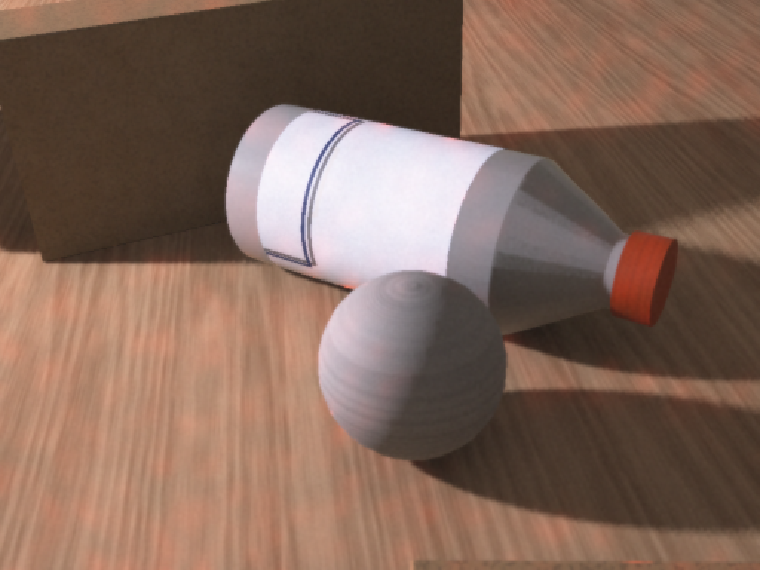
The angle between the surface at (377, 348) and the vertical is 42 deg.
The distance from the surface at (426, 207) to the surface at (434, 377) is 8 cm.
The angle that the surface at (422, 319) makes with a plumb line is 64 deg.
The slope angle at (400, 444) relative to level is 73 deg.
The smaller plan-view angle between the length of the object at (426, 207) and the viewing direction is 58 deg.
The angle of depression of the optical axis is 33 deg.
